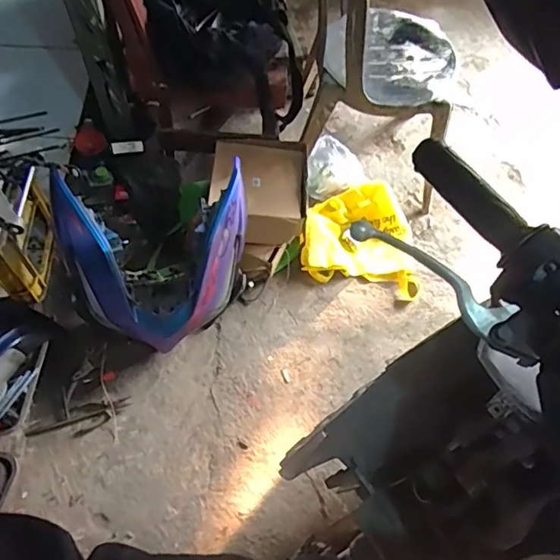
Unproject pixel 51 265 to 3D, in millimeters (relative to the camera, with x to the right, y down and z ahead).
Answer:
(-585, -36, 1356)

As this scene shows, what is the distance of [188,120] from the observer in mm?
1828

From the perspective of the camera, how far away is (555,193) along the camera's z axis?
1756 millimetres

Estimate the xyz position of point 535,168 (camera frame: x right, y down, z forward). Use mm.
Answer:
(875, -384, 1818)

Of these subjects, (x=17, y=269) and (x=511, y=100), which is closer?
(x=17, y=269)

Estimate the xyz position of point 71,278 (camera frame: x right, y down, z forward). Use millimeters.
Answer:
(-516, -5, 1314)

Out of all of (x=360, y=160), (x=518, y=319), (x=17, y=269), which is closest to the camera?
(x=518, y=319)

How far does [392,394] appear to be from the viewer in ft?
2.019

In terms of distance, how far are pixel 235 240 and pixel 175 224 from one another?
307 millimetres

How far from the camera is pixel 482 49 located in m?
2.083

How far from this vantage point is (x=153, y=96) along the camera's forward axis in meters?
1.422

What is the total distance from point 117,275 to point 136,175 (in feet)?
1.513

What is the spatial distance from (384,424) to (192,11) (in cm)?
114.3

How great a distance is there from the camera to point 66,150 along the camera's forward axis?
1.545m

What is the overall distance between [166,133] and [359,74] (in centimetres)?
57.8

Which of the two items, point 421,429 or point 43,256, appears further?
point 43,256

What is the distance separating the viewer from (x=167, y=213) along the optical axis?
1.596 meters

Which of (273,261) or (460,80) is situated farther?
(460,80)

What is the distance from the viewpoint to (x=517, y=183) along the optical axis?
5.948 feet

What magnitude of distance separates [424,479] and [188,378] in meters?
0.853

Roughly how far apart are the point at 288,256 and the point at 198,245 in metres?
0.403

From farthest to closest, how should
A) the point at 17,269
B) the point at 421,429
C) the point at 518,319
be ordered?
the point at 17,269 > the point at 421,429 > the point at 518,319

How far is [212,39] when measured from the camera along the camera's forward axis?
1.240 m
